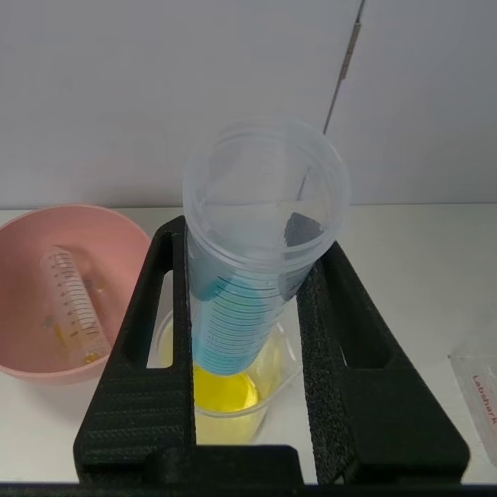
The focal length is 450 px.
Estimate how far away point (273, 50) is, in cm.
34.0
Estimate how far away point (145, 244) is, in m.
0.353
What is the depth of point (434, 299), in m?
0.408
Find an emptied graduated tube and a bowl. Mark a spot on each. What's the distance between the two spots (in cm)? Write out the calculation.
Emptied graduated tube: pixel (78, 328), depth ≈ 33.3 cm
Bowl: pixel (4, 309), depth ≈ 36.2 cm
Offset in the image plane ≈ 6.9 cm
Depth offset = 36.2 - 33.3 = 2.9 cm
Distance = sqrt(offset in the image plane^2 + depth offset^2) = sqrt(6.9^2 + 2.9^2) = 7.5 cm
